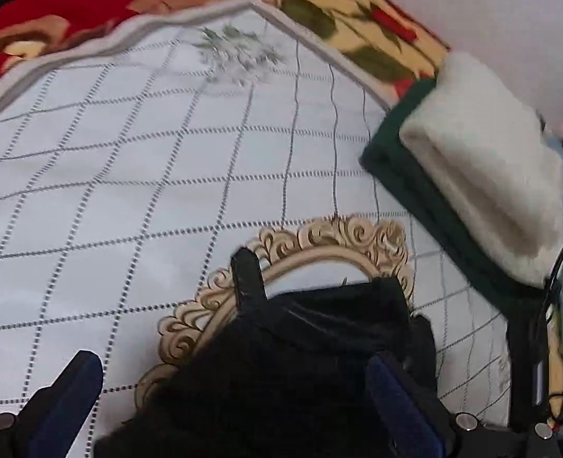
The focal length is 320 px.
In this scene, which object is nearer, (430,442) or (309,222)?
(430,442)

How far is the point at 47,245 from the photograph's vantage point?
0.184m

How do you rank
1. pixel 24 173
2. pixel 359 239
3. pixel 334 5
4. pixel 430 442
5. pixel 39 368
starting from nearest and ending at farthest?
pixel 430 442
pixel 39 368
pixel 24 173
pixel 359 239
pixel 334 5

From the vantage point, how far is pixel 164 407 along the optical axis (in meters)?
0.173

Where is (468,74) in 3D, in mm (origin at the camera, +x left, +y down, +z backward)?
(-247, -201, -322)

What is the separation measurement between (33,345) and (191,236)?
14.5 cm

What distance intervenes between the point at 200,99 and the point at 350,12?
55.5cm

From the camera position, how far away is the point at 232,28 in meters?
0.391

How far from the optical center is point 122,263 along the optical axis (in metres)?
0.204

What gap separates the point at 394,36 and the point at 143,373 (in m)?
0.843

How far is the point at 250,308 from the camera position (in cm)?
22.1

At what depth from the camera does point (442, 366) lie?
0.937 feet

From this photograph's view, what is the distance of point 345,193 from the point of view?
32.2cm

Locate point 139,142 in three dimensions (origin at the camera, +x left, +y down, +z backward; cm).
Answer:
(12.2, -7.8, -25.2)

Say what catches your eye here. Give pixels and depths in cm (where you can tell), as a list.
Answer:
- white checked bedspread (105, 196): 21.9 cm
- black leather-like garment (282, 385)

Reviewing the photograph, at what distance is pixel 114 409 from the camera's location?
15.9cm

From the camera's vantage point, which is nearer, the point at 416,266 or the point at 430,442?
the point at 430,442

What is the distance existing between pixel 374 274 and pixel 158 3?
0.452 metres
